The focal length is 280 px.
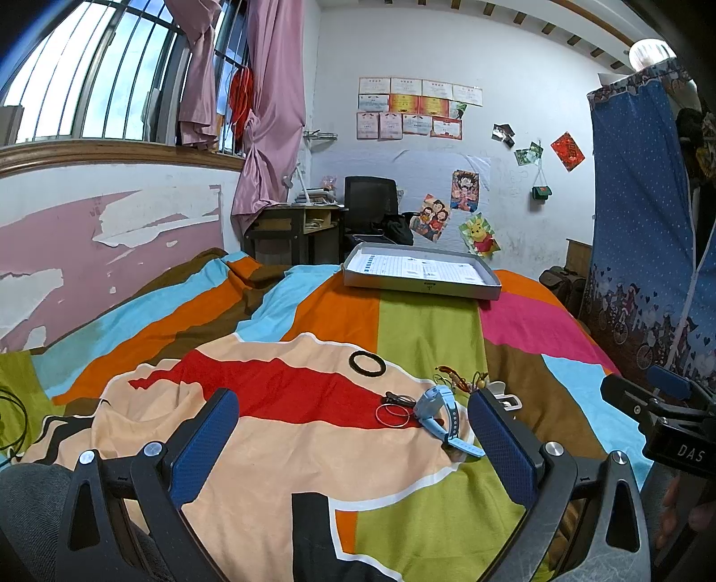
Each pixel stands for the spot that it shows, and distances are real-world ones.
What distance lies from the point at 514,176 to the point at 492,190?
11.17 inches

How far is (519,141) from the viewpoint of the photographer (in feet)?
5.970

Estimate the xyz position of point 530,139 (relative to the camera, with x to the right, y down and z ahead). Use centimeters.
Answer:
(163.2, -159.1, 178.4)

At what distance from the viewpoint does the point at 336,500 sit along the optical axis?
21.6cm

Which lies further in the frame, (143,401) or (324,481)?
(143,401)

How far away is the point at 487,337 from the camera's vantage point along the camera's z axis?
499 millimetres

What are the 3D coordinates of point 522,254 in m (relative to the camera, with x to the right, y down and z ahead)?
(1.579, -0.535, 2.185)

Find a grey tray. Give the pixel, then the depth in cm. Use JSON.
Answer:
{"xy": [423, 287], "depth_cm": 55.0}

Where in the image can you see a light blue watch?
(441, 414)

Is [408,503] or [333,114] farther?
[333,114]

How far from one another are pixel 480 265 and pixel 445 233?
69.24 inches

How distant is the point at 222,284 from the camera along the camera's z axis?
951 mm

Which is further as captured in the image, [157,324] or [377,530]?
[157,324]

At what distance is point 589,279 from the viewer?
107.4 centimetres

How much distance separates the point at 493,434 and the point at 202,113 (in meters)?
1.250

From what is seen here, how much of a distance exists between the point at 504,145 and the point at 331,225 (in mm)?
1753

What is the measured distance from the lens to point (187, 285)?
0.877m

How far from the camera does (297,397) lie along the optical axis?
1.139 ft

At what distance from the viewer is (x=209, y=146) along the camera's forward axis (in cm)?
95.1

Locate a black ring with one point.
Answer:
[367,361]
